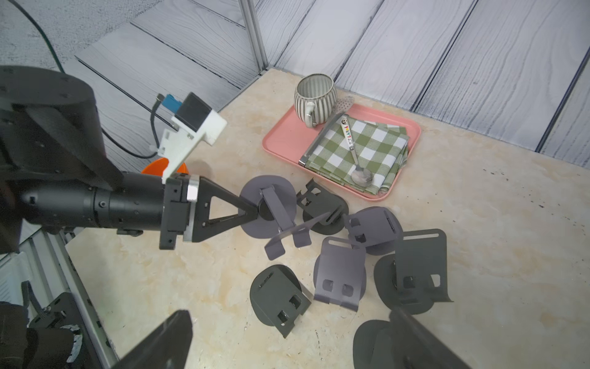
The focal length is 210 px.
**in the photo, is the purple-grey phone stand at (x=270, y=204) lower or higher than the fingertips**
The purple-grey phone stand at (x=270, y=204) is higher in the photo.

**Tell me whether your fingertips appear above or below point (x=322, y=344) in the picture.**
The fingertips appear above point (x=322, y=344) in the picture.

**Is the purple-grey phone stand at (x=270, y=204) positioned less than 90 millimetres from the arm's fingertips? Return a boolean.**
false

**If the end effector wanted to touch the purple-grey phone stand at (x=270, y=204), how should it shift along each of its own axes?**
Shift 27 millimetres left, 33 millimetres down and 157 millimetres forward.

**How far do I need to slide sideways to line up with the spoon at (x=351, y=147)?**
Just about 122 millimetres right.

